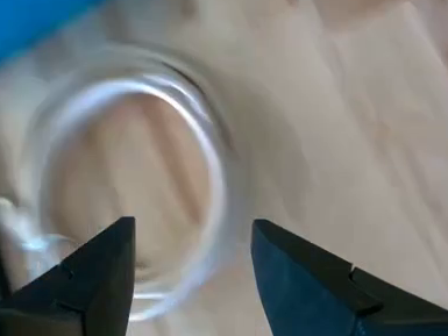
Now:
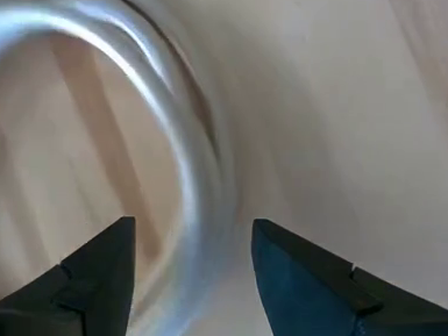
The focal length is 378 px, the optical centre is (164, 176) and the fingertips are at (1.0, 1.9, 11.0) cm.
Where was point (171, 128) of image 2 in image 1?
[209, 148]
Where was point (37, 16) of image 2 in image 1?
[129, 84]
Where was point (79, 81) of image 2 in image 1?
[156, 124]
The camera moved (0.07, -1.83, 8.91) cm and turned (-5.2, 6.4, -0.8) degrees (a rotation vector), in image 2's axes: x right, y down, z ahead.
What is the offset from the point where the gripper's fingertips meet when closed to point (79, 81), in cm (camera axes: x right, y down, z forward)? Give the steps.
Same point in image 1: (156, 124)
Lens distortion: small
With the camera's turn undone = (156, 124) rotated by (5.2, -6.4, 0.8) degrees = (114, 87)
Disparity in x = 114 - 79 = 35 px
Pixels from centre = 114 - 164 = -50 px
Depth = (focal length · move right - pixels from centre · move ahead) / disparity = (378 · 0.07 - (-50) · 8.91) / 35 = (26.46 - (-445.5)) / 35 = 471.96 / 35 = 13.5 cm
Right of the camera = (x - centre x) · depth / focal length = (79 - 164) · 13.5 / 378 = -3.0 cm
Down from the camera = (y - centre y) · depth / focal length = (81 - 176) · 13.5 / 378 = -3.4 cm
Offset = (right, down, depth) - fingertips = (-3.0, -3.4, 13.5) - (1.0, 1.9, 11.0) = (-4.0, -5.3, 2.5) cm
Between the fingers? no
